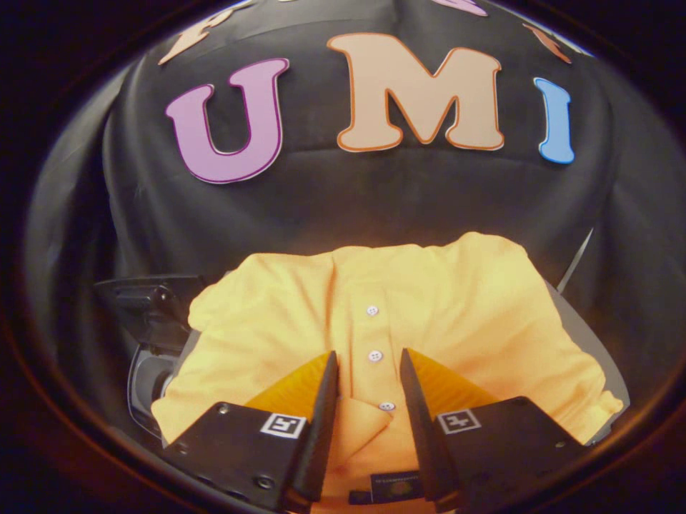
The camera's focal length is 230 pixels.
Prompt: Distance from camera: which is greater, the point at <203, 320> or the point at <207, 278>? Answer in a sentence.
Response: The point at <207, 278> is deeper.

Prompt: which one closer to camera, the point at <199, 236> or the point at <313, 138>? Answer in a sentence.
Response: I'd say the point at <313, 138>.

Prompt: Give the 3D distance separating the point at <309, 165> and the point at <459, 185>. Report lengths in metres. A rough figure will do. Tell me briefly.
Response: Estimated: 0.30 m.

Prompt: which is deeper the point at <309, 165> or the point at <549, 247>
Tell me briefly.
Response: Farther: the point at <549, 247>

Prompt: distance from camera to the point at <459, 185> (metres)? A rough figure will do. Answer in a sentence.
Response: I'd estimate 0.42 m.

